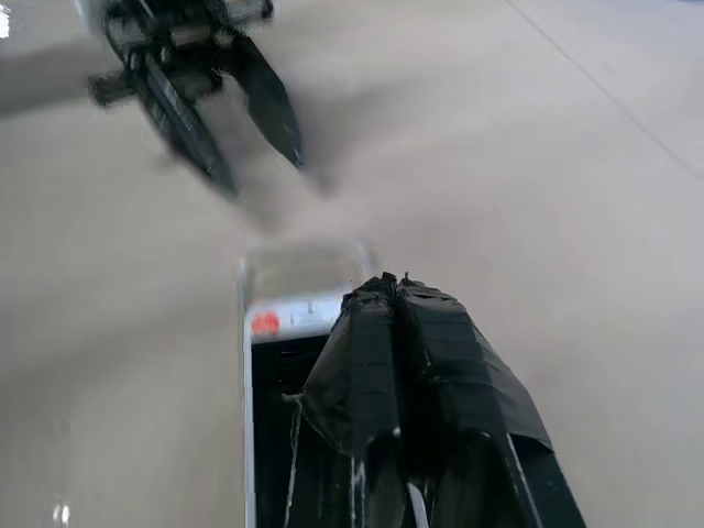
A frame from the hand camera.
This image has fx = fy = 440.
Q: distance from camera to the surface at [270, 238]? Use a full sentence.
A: The surface at [270, 238] sits 207 mm from the camera.
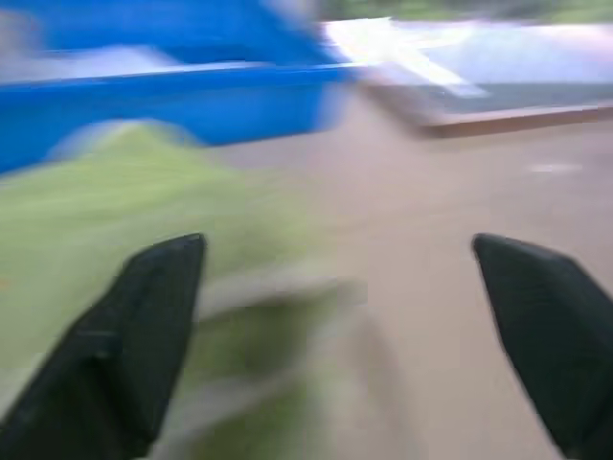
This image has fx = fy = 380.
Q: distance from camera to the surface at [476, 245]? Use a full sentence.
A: The surface at [476, 245] sits 102 mm from the camera.
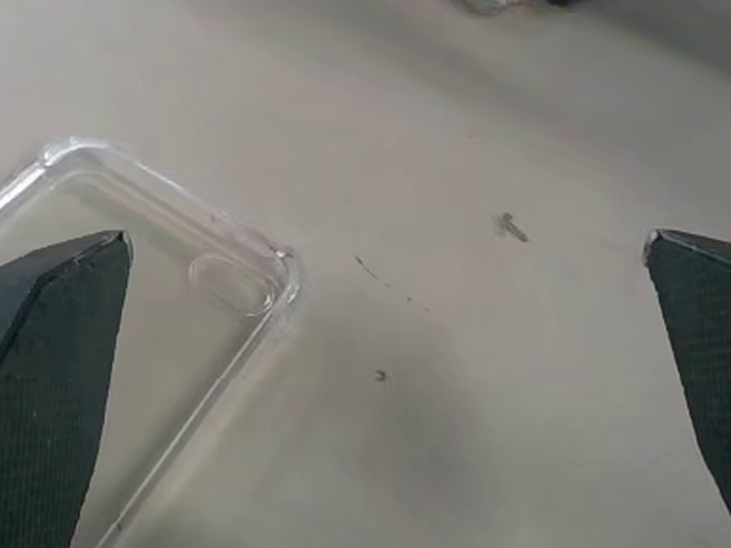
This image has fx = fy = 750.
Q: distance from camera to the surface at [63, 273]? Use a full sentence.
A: The surface at [63, 273] sits 78 mm from the camera.
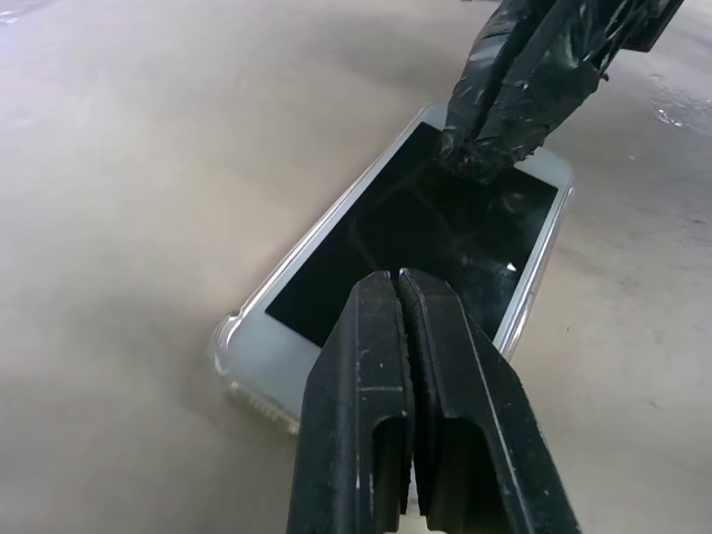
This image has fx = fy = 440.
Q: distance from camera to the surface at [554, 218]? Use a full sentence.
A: The surface at [554, 218] sits 142 mm from the camera.
